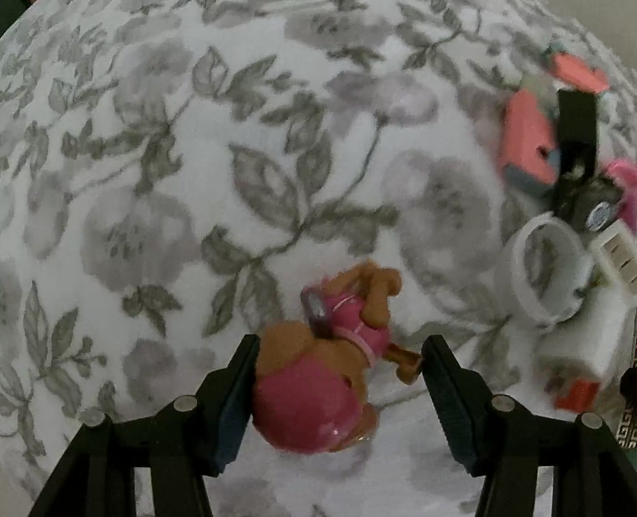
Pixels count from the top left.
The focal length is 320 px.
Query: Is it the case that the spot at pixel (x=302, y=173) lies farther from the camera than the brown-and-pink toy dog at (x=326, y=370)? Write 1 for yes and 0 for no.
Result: 1
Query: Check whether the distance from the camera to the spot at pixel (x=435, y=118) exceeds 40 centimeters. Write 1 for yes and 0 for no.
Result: 0
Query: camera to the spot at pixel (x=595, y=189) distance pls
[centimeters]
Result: 13.3
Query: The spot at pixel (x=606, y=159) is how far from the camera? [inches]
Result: 6.8
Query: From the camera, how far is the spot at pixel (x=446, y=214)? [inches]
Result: 6.2
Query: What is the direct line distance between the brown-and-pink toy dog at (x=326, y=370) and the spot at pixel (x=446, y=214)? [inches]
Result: 4.3
